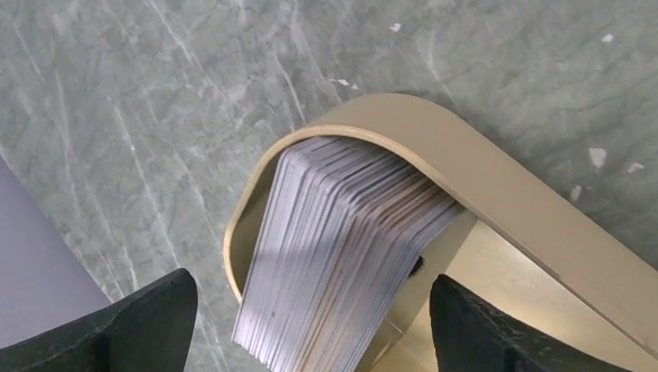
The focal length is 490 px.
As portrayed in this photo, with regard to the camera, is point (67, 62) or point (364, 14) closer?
point (364, 14)

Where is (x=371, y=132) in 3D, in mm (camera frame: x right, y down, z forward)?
(11, -13, 124)

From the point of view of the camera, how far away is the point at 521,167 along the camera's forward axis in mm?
144

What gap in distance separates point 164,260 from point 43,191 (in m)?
0.10

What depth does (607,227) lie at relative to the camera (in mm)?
149

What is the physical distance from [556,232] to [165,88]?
6.57 inches

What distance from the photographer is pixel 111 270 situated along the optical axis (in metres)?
0.31

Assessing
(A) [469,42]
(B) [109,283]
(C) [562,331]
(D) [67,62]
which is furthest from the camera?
(B) [109,283]

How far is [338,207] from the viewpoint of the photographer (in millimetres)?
121

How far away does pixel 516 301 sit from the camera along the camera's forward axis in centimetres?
17.4

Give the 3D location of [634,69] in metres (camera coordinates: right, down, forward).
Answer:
(0.080, -0.030, 0.128)

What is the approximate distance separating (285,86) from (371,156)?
6.7 centimetres

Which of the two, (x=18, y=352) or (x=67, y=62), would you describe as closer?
(x=18, y=352)

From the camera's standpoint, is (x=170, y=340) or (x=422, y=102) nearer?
(x=170, y=340)

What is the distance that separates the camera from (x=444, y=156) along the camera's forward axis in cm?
12.6

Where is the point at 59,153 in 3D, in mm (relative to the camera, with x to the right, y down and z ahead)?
(-153, -18, 279)

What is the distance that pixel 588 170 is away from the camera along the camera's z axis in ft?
0.47

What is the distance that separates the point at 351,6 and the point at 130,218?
0.18 meters

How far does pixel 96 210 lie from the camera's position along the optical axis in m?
0.29

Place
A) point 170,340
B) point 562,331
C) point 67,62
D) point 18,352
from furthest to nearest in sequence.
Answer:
point 67,62 → point 562,331 → point 170,340 → point 18,352

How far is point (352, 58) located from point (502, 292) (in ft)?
0.32

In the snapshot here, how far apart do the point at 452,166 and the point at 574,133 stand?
4.5 cm

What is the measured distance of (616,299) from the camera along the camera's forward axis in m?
0.12
